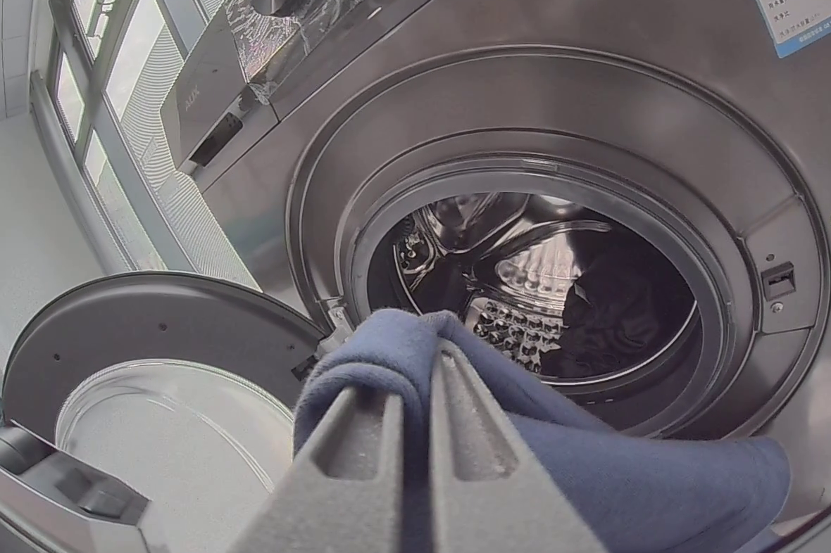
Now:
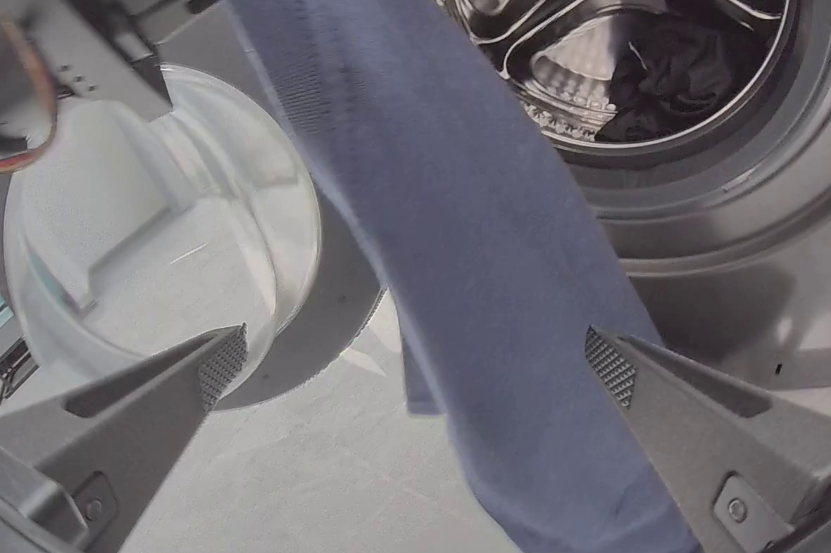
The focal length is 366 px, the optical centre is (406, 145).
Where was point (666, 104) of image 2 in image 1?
[609, 332]
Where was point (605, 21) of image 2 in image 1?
[557, 240]
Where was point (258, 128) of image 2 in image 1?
[266, 410]
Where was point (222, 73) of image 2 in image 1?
[231, 369]
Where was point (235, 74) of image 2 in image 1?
[242, 369]
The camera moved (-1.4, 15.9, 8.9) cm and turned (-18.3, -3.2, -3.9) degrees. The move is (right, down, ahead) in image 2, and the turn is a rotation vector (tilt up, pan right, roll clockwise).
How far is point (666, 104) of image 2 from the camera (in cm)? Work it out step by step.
In image 1: (609, 332)
Lens distortion: too large to triangulate
Depth by eye ≈ 31.8 cm
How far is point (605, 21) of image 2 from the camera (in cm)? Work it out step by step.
In image 1: (557, 240)
Lens distortion: too large to triangulate
Depth by eye ≈ 44.7 cm
